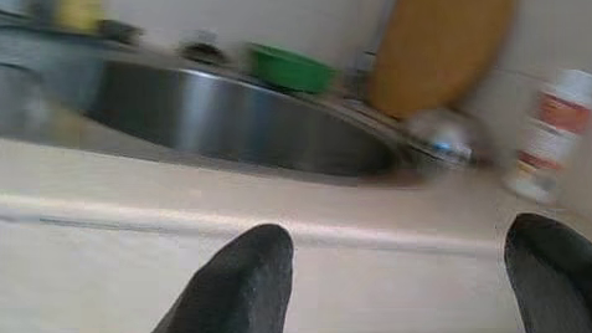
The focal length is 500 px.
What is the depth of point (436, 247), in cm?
32.0
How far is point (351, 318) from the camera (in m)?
0.316
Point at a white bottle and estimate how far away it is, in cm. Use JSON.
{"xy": [562, 116], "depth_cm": 47.5}
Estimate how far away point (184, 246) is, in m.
0.247
